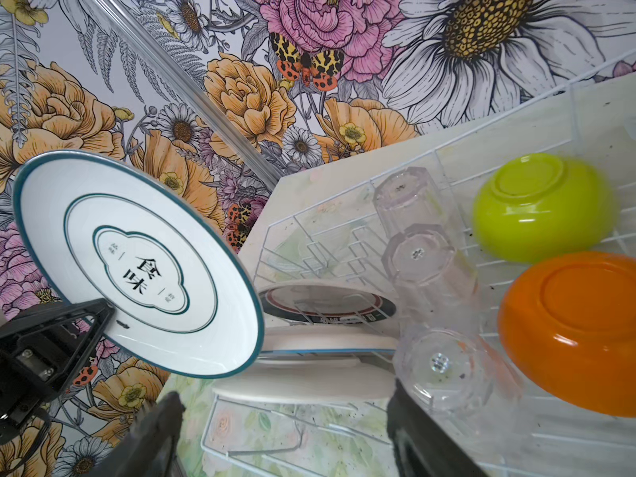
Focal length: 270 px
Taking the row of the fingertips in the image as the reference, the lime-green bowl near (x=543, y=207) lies above it.
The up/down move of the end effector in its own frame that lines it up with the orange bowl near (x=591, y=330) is 3 cm down.
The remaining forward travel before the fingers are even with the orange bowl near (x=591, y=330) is 7 cm.
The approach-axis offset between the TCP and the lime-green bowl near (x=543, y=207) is 16 cm.
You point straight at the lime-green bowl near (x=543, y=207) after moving 23 cm right and 1 cm up.
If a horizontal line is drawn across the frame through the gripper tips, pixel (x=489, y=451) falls below it.
